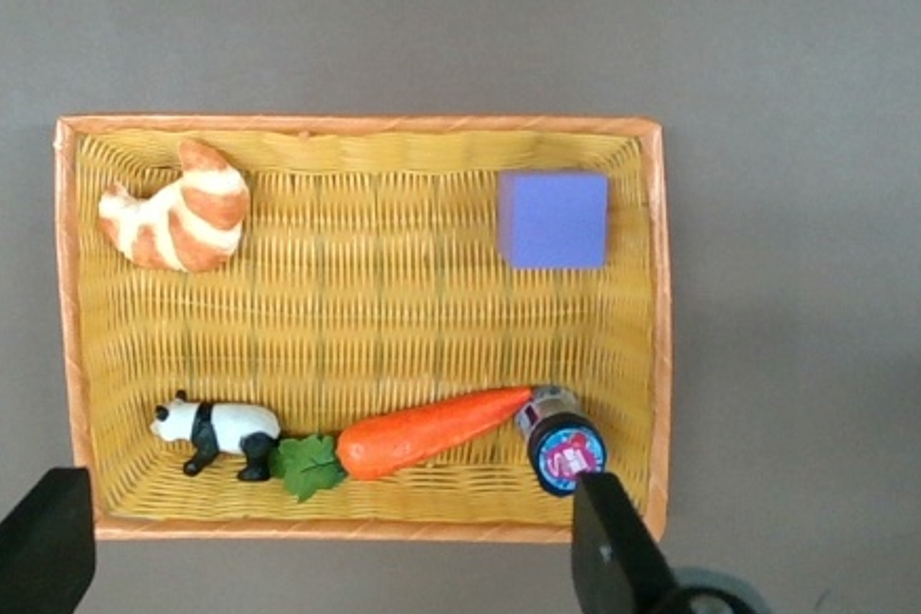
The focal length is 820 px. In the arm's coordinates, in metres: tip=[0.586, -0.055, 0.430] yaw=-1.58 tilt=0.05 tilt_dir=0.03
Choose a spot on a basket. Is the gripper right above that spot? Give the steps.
Basket: pixel (365, 298)
Spot straight below the gripper: (372, 275)
Offset right in the image ~ -0.006 m
Offset up in the image ~ -0.017 m
Image right, in the arm's axes = (cos(yaw), sin(yaw)) = (cos(-1.58), sin(-1.58)) = (-0.009, -1.000)
Image up, in the arm's axes = (-sin(yaw), cos(yaw)) = (1.000, -0.009)
Move = offset right * image right + offset up * image up = -0.006 * (-0.009, -1.000) + (-0.017) * (1.000, -0.009) = (-0.017, 0.006) m
Goal = tip + move = (0.586, -0.055) + (-0.017, 0.006) = (0.569, -0.049) m
Distance to move = sqrt((-0.017)**2 + 0.006**2) = 0.018 m
Lined up (within 0.02 m)? 0.018 < 0.02, so yes
